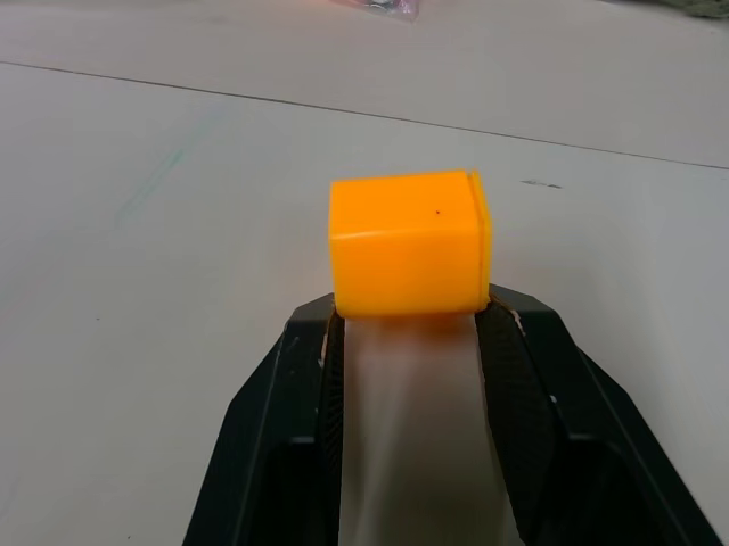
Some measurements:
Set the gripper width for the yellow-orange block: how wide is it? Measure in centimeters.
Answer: approx. 2.9 centimeters
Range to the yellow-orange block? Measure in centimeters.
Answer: approx. 8.0 centimeters
